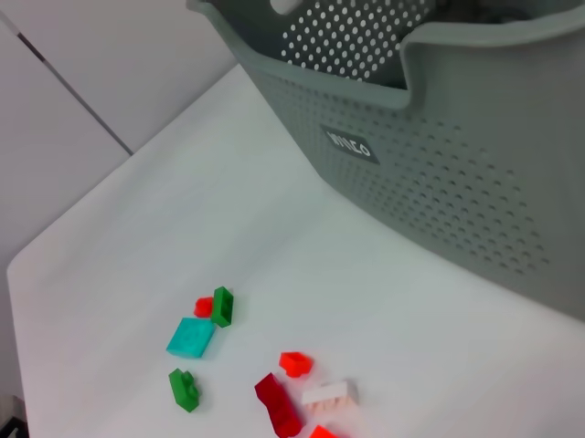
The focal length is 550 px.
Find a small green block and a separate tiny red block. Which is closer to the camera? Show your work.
Small green block: at (222, 297), depth ~ 45.0 cm
Separate tiny red block: at (297, 364), depth ~ 36.4 cm
Comparison: 36.4 < 45.0
Closer: separate tiny red block
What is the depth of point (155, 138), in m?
0.81
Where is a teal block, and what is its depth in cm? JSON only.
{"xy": [194, 333], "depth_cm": 44.4}
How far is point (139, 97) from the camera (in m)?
0.79
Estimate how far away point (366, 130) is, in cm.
30.3
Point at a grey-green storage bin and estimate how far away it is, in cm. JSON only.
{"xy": [466, 160], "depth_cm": 24.9}
